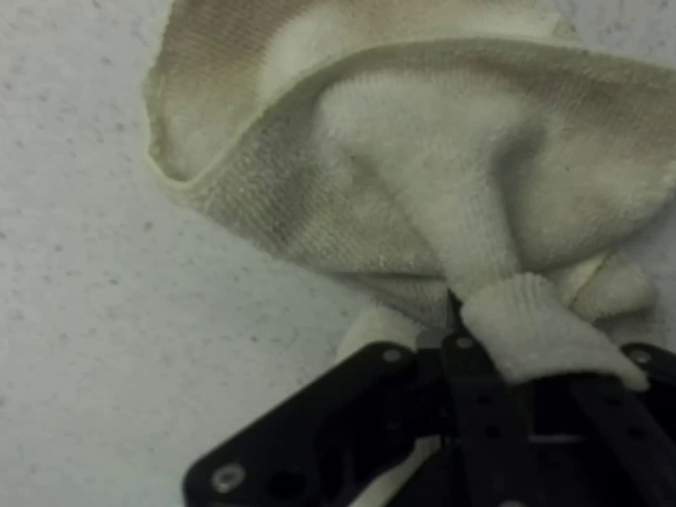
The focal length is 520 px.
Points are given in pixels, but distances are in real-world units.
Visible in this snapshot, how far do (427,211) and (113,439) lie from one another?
0.17 metres

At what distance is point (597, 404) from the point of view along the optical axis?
0.302 ft

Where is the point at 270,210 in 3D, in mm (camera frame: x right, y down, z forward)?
(-21, -13, 163)

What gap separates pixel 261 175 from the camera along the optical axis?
0.16m

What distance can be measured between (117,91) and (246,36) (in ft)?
0.15

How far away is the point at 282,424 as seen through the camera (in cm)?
9.9

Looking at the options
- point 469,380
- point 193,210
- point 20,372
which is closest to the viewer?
point 469,380

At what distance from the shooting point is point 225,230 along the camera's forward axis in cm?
18.4

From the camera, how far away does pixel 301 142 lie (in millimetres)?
157

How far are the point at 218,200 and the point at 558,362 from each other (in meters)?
0.11

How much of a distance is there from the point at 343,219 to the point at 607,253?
0.09 meters

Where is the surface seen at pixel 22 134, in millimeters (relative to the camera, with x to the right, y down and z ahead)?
(-103, -39, 180)

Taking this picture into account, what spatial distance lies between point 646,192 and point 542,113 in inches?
1.58

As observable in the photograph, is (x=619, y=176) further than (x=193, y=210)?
No

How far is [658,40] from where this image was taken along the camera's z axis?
14.1 cm

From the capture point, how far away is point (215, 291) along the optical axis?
7.64 inches

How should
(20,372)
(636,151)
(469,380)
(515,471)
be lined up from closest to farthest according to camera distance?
(515,471) → (469,380) → (636,151) → (20,372)

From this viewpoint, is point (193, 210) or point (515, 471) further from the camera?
point (193, 210)

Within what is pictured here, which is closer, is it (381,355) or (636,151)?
(381,355)

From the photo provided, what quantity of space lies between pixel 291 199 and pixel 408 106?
4.5cm

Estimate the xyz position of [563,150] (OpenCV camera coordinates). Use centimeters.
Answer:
(7.0, -3.2, 15.5)

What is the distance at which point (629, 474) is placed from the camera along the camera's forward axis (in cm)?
7.4

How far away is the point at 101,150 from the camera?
0.18 metres
